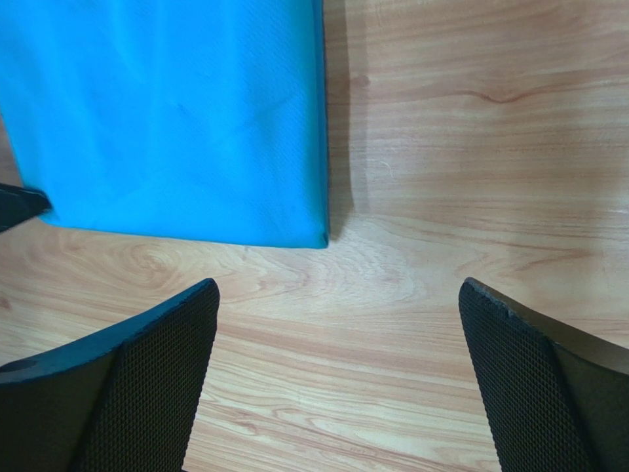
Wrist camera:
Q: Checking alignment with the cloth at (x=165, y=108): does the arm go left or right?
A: left
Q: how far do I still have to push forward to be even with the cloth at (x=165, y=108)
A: 3.6 in
